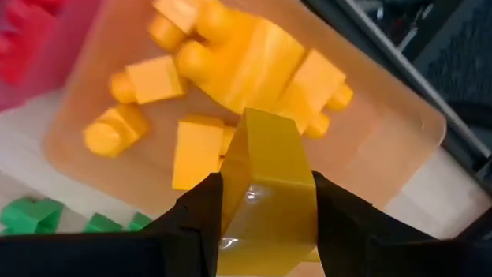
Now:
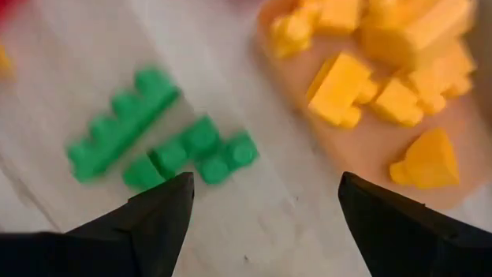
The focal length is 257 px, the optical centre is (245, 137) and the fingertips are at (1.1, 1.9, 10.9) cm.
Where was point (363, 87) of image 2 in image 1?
[221, 144]
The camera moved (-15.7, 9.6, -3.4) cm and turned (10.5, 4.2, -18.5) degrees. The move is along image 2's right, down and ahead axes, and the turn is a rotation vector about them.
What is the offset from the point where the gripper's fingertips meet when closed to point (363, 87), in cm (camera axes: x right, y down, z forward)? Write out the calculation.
Same point in image 1: (221, 144)
Lens distortion: small
Without the rotation = (221, 144) rotated by (-10.5, -4.2, 18.5) degrees = (193, 180)
Shift in x = 193 - 363 = -170 px
Pixels from centre = 193 - 245 = -52 px
Depth = (focal length * move right - pixels from centre * move ahead) / shift = (257 * (-15.7) - (-52) * (-3.4)) / (-170) = (-4034.9 - 176.8) / (-170) = -4211.7 / (-170) = 24.8 cm
Right of the camera = (x - centre x) * depth / focal length = (363 - 245) * 24.8 / 257 = 11.4 cm
Down from the camera = (y - centre y) * depth / focal length = (87 - 137) * 24.8 / 257 = -4.8 cm
Offset = (right, down, depth) - fingertips = (11.4, -4.8, 24.8) - (1.1, 1.9, 10.9) = (10.3, -6.7, 13.9) cm
Between the fingers? no
